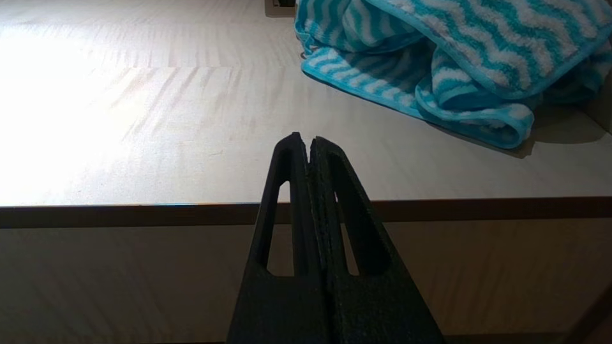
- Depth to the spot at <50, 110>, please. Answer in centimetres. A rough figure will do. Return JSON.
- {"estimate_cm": 34}
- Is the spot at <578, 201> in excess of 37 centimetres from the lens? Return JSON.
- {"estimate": false}
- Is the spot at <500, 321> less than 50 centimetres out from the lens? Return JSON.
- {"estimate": true}
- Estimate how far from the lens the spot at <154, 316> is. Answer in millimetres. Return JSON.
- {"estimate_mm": 323}
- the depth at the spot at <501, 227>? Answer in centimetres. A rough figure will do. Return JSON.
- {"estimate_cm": 29}
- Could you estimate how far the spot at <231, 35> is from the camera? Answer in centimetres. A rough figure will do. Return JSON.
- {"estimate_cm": 48}
